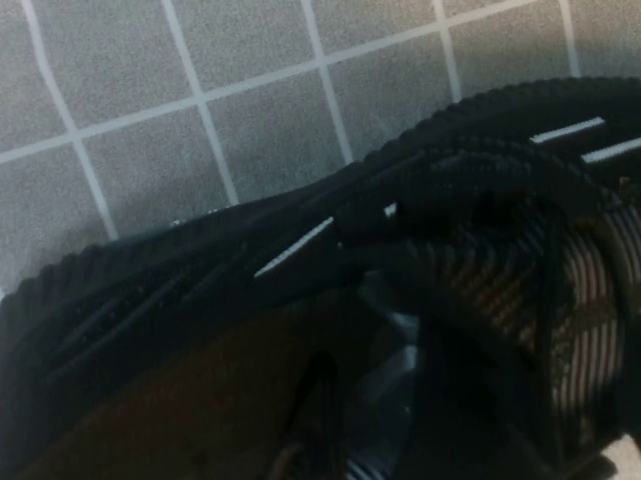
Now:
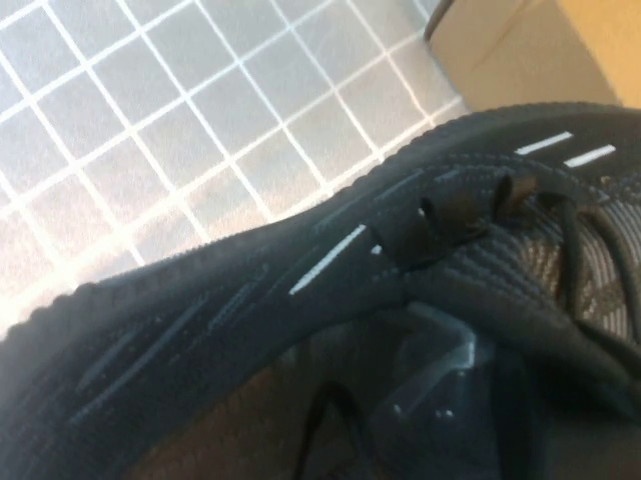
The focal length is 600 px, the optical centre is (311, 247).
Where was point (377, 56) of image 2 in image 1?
out of view
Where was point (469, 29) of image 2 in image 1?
out of view
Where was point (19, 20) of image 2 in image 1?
out of view
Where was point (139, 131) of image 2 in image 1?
out of view
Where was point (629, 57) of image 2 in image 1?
out of view
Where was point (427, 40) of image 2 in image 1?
out of view
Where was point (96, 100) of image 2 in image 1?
out of view
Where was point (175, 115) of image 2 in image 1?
out of view
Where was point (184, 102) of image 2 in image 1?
out of view
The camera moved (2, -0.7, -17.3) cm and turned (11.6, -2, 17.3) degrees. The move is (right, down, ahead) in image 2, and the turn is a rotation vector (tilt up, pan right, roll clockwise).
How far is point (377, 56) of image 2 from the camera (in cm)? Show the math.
Same point in image 1: out of view, so can't triangulate
Estimated depth ≈ 38.1 cm
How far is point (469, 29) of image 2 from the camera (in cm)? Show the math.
Same point in image 1: out of view, so can't triangulate
Estimated depth ≈ 32.6 cm
